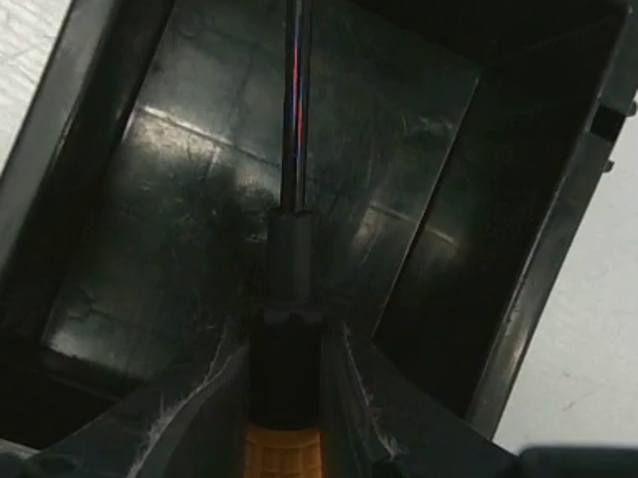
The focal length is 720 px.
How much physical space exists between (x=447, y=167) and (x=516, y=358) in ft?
0.28

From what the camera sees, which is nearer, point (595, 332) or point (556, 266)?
point (556, 266)

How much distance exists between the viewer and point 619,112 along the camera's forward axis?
162 mm

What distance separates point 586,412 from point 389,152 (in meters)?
0.12

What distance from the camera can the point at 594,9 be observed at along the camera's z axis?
0.17m

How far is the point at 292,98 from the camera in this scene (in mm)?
138

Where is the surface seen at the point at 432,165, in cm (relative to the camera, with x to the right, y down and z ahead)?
(3.6, -2.4, 23.2)

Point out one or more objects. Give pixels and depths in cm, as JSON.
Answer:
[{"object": "bin", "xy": [58, 132], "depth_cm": 14.2}]

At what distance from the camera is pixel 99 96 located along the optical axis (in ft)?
0.53

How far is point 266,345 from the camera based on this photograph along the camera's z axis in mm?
138

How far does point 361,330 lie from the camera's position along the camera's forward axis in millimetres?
232

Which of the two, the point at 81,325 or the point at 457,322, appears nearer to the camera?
the point at 457,322

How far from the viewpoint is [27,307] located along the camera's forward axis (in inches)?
6.94

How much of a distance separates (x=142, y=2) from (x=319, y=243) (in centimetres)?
9.4

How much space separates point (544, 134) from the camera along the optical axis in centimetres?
17.8

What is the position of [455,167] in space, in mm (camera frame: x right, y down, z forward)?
(43, -23, 227)

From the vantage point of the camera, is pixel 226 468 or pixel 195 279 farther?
pixel 195 279

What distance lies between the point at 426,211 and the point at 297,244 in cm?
10.0
